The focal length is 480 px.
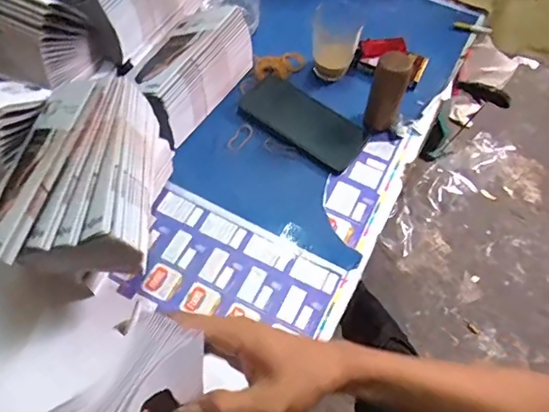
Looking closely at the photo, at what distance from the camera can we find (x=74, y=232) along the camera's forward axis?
0.408 metres

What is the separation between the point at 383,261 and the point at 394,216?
15.3cm

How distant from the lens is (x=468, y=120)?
1707 millimetres

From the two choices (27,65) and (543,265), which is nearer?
(27,65)

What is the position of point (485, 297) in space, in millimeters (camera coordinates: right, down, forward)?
(599, 259, 1372)

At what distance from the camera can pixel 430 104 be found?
66.7 cm

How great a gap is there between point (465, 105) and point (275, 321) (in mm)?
1400

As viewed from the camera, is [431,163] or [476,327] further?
[431,163]

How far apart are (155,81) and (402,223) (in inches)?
42.08

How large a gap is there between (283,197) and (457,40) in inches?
15.80

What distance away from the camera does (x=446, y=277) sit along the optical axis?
4.593 feet

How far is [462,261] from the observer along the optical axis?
1430mm

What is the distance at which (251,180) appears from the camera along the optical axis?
602 millimetres

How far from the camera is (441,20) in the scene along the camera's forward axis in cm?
76.5

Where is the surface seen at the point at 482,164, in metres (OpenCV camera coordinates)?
(0.680, -0.136, 1.585)

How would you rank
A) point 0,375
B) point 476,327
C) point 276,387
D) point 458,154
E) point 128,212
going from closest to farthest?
1. point 276,387
2. point 128,212
3. point 0,375
4. point 476,327
5. point 458,154

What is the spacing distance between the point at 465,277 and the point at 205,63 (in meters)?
1.100

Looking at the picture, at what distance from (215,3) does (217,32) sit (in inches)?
6.69

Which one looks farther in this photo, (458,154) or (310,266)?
(458,154)

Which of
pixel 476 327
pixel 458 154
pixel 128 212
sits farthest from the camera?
pixel 458 154

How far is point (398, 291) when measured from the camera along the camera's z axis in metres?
1.374

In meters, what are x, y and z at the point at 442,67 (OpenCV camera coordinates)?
(0.253, -0.207, 0.727)

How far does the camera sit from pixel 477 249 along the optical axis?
4.796ft
